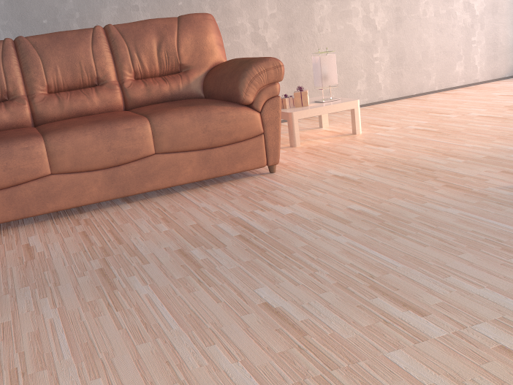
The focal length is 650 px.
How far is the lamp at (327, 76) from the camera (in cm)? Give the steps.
Edge pixels: (322, 51), (328, 102)
Physical span ≈ 36.8 cm
Span in pixels = √((328 - 322)² + (102 - 51)²) = 51 px
Depth = focal length · physical span / span in pixels = 650 · 36.8 / 51 = 469.0 cm
